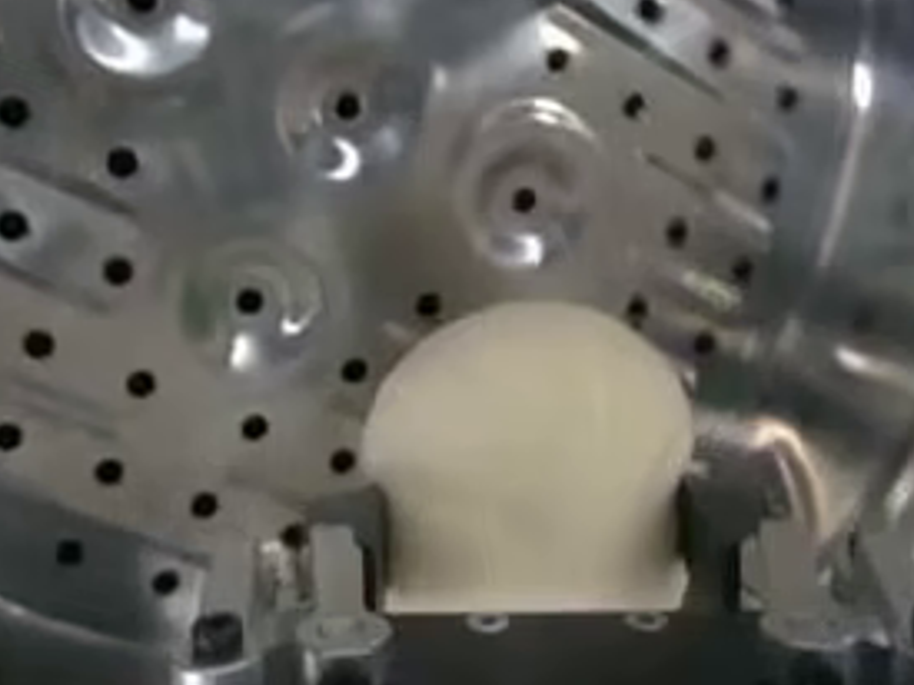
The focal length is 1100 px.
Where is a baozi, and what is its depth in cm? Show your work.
Position in the image: (523, 443)
Endpoints: (360, 458), (689, 458)
Apparent size = 689 − 360 = 329 px
Physical size ≈ 6.6 cm
Distance from the camera = focal length × physical size ÷ apparent size = 1100 × 6.6 ÷ 329 = 22.1 cm
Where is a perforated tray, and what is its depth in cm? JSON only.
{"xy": [184, 28], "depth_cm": 24.3}
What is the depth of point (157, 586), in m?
0.277
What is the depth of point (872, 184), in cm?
29.4
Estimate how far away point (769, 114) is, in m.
0.295
